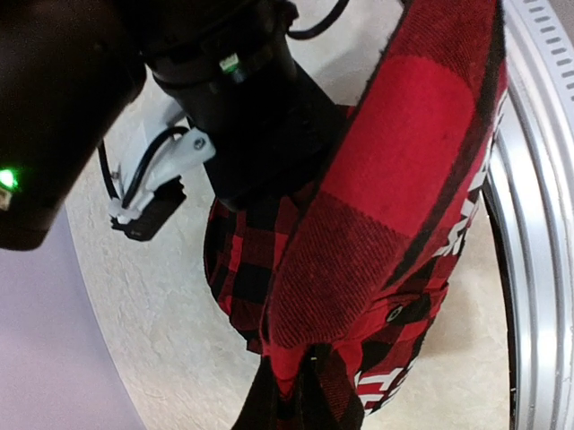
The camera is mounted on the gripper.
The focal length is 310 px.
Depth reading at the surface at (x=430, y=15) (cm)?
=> 6.1
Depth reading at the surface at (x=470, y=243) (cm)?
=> 23.0
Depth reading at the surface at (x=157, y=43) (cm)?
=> 8.0
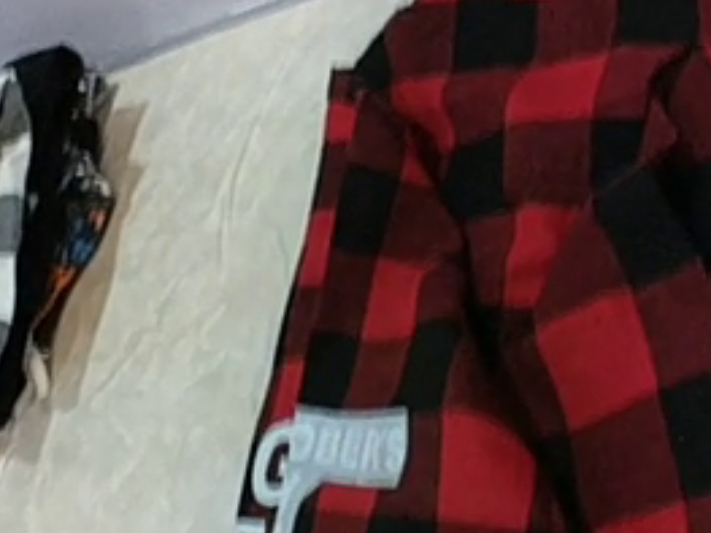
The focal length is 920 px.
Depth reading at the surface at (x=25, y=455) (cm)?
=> 54.4
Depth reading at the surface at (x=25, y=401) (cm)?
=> 57.0
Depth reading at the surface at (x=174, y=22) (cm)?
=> 65.6
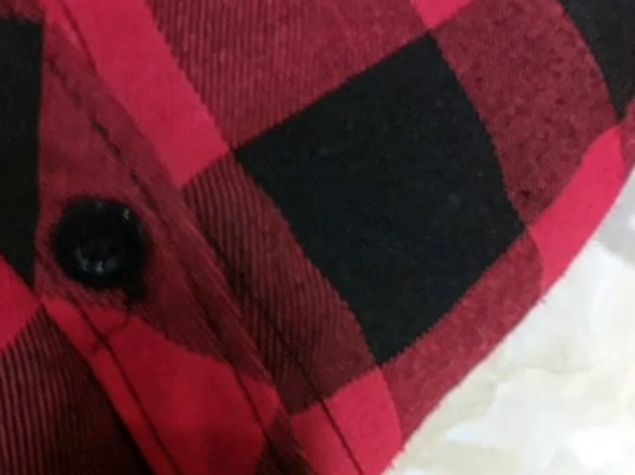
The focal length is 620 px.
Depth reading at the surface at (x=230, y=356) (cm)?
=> 7.9
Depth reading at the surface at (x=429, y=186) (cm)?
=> 9.5
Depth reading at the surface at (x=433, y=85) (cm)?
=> 9.8
